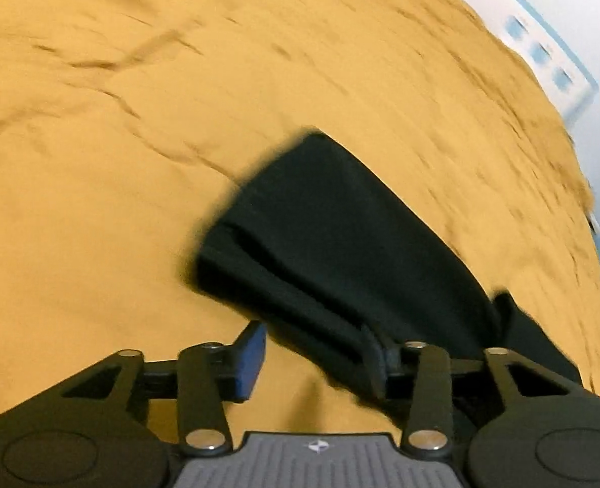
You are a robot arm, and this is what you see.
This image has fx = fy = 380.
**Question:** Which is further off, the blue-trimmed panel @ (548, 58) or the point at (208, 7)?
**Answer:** the blue-trimmed panel @ (548, 58)

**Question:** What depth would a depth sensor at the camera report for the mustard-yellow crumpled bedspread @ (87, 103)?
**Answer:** 20.1 cm

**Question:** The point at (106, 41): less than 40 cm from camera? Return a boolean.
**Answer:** true

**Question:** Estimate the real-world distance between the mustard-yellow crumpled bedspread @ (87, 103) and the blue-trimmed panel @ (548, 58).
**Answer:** 179.0 cm

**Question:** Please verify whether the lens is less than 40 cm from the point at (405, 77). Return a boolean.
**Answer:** false

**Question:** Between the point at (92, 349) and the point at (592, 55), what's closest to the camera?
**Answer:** the point at (92, 349)

